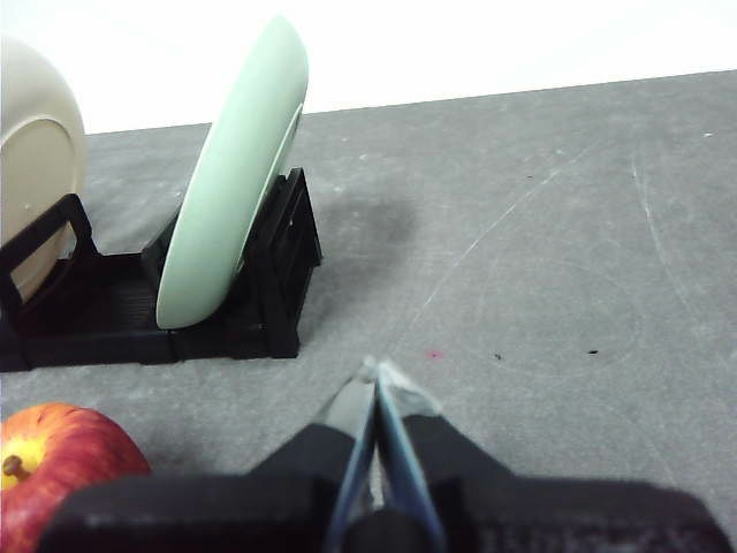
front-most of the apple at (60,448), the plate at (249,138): The apple.
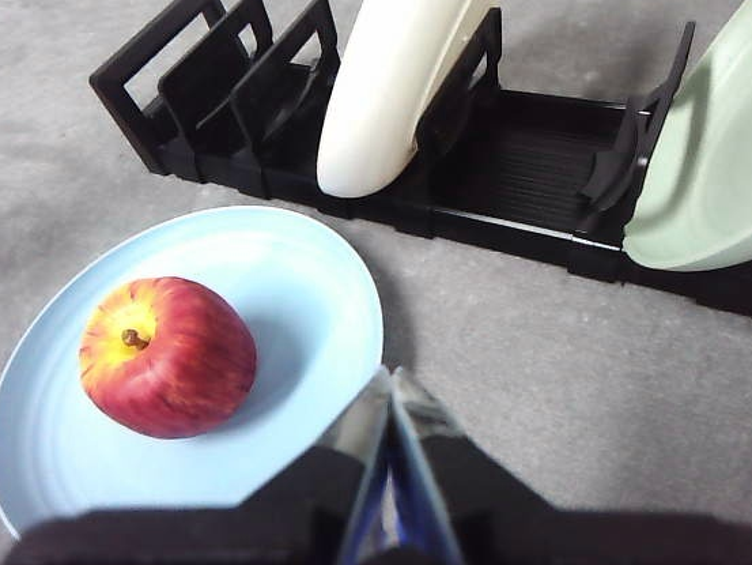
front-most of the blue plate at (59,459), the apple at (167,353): The apple.
